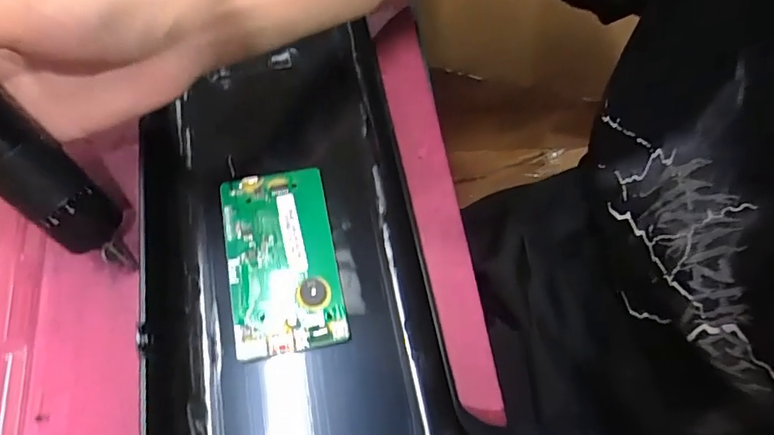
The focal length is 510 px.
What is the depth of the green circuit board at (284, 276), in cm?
29.3
